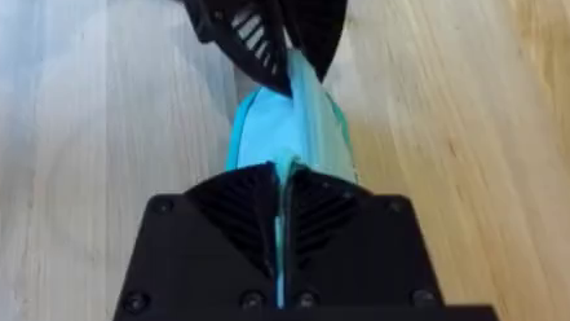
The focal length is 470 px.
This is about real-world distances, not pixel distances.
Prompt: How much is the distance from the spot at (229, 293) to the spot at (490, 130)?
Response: Approx. 283 mm

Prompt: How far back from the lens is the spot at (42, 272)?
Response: Approx. 289 mm

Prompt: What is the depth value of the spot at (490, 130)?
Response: Approx. 344 mm

